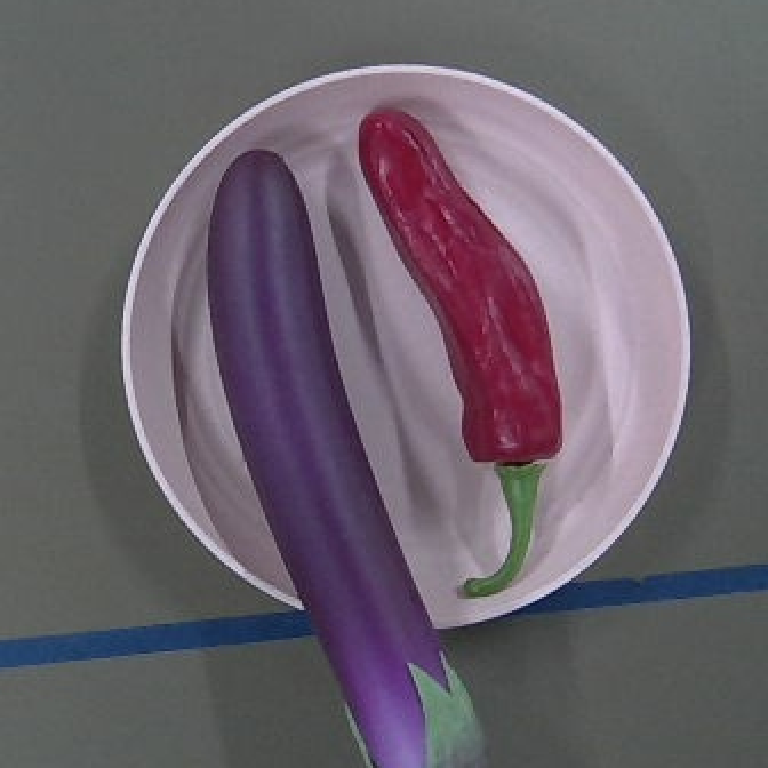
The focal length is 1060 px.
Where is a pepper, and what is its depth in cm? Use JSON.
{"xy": [478, 289], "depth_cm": 36.3}
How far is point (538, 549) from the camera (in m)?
0.385
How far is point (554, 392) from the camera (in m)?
0.361
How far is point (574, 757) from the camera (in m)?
0.395
